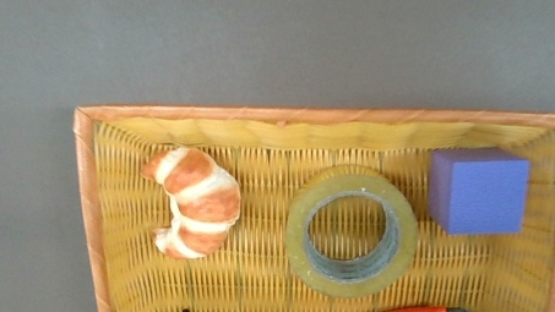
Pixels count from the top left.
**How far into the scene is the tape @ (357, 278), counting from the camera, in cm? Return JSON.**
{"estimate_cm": 41.3}

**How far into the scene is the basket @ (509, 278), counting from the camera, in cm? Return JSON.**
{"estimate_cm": 44.3}

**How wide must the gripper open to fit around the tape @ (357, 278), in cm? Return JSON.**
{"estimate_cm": 11.1}

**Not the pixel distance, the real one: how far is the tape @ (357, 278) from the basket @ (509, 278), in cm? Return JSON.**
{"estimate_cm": 15.0}

